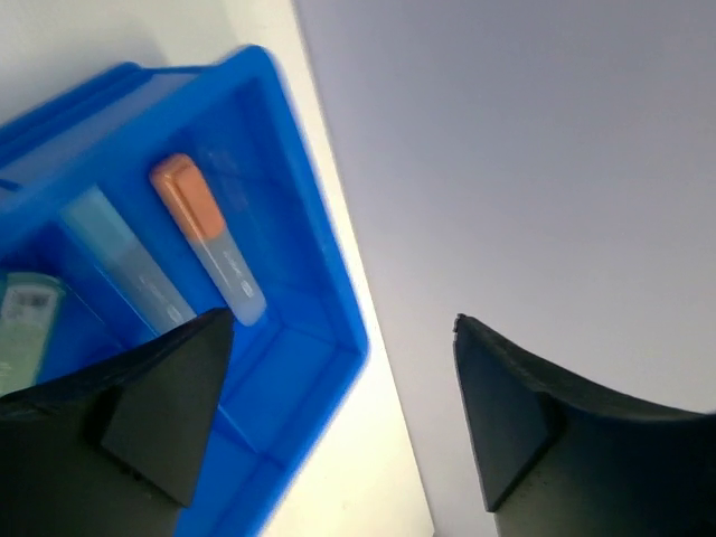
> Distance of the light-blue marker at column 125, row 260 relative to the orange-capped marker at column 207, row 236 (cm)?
about 4.8 cm
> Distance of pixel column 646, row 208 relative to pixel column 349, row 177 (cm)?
about 20.9 cm
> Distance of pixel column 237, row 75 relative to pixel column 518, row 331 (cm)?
about 31.4 cm
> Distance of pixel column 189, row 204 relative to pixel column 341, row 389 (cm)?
about 13.7 cm
